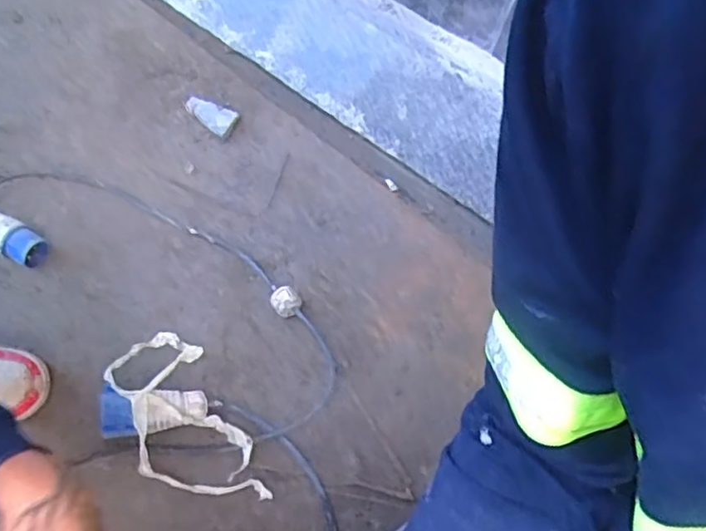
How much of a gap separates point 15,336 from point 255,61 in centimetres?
59.1

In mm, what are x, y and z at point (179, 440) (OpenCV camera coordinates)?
(-203, 204, 752)

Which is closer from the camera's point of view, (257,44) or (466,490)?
(466,490)

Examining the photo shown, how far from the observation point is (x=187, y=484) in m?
0.732

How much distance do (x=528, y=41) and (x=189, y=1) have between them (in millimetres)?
1058

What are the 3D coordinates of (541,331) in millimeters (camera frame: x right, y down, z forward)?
(83, 29, 296)

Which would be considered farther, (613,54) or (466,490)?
(466,490)

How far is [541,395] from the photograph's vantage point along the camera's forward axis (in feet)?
1.029

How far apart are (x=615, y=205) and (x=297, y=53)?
0.915m

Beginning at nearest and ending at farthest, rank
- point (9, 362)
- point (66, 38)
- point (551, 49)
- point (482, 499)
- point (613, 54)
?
point (613, 54) < point (551, 49) < point (482, 499) < point (9, 362) < point (66, 38)

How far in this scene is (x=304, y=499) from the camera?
0.754 m

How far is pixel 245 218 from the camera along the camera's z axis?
943 mm

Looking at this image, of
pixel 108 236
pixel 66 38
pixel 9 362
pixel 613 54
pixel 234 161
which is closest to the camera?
pixel 613 54

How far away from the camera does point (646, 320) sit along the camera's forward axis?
0.223 m

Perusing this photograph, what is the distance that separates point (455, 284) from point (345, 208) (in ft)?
0.654

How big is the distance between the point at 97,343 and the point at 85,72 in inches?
20.27

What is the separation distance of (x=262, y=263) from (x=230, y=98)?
1.080 feet

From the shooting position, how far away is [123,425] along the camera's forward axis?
72.0cm

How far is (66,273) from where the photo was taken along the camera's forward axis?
2.812 ft

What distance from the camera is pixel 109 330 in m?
0.820

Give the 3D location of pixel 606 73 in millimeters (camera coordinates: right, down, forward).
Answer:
(76, -58, 198)

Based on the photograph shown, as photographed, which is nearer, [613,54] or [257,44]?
[613,54]

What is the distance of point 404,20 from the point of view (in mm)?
1029
